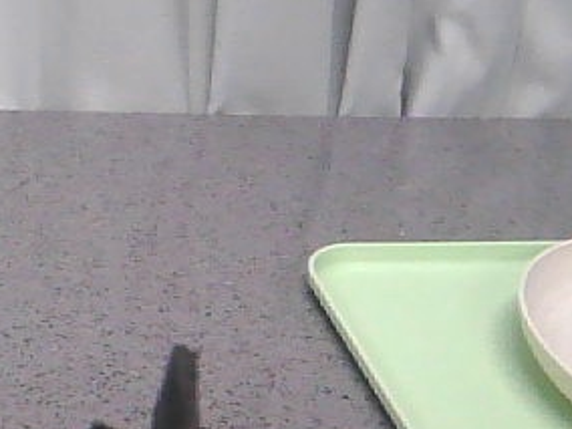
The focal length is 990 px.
Quick sanity check: pixel x=23, y=73 more than 1000mm out from the camera?
a: No
b: Yes
a
Quick sanity check: pixel x=468, y=1 more than 300mm out from the camera?
a: Yes
b: No
a
Quick sanity check: pixel x=79, y=31 more than 1800mm out from the camera?
a: No
b: Yes
a
Quick sanity check: pixel x=156, y=248 more than 1000mm out from the camera?
a: No
b: Yes
a
